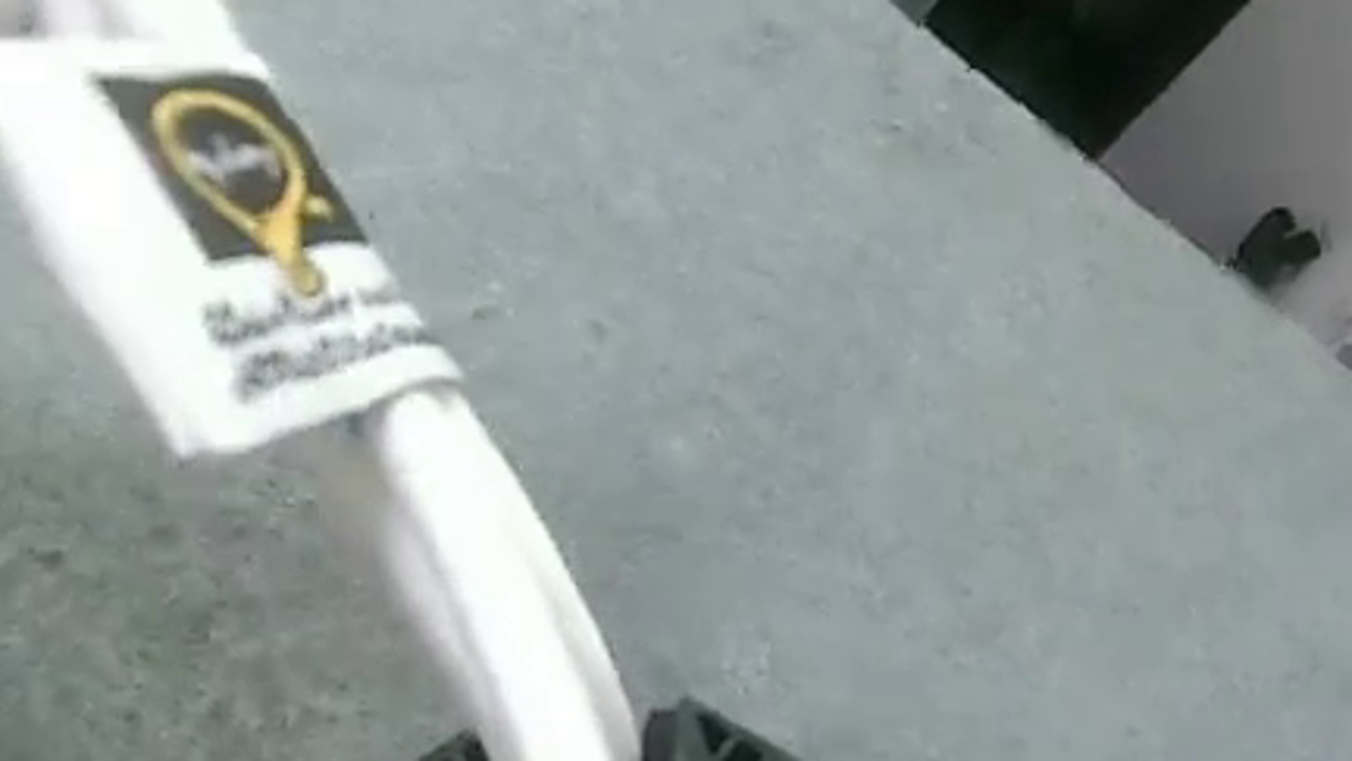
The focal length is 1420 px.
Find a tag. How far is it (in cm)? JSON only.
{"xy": [189, 214], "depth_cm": 10.7}
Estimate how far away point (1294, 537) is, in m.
0.444
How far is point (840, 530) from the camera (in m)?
0.367
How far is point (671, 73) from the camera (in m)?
0.433
